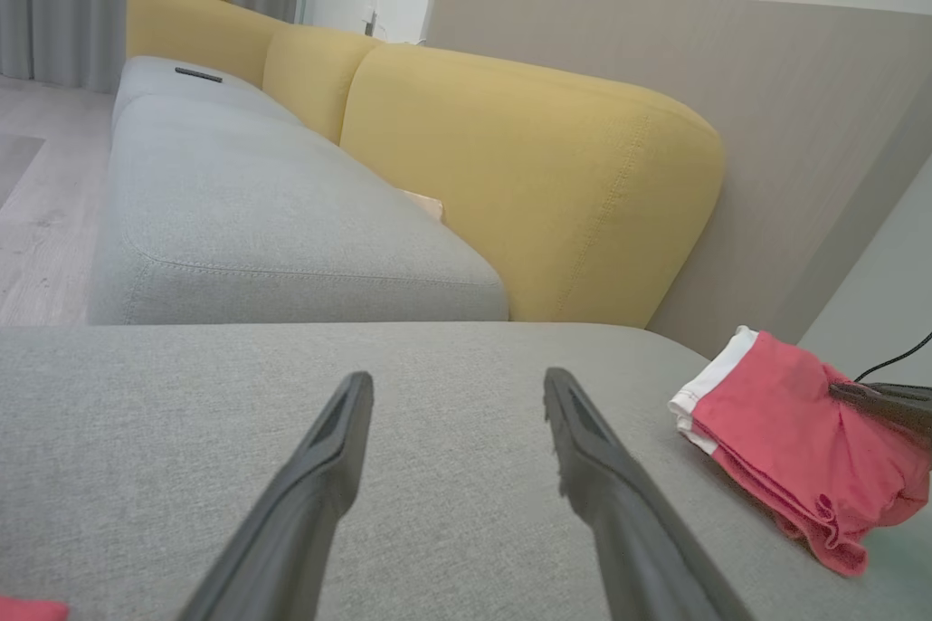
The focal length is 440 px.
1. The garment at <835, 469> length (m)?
Around 0.174 m.
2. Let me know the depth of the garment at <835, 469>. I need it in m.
Around 0.312 m.
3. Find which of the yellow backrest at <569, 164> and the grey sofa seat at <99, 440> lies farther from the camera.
The yellow backrest.
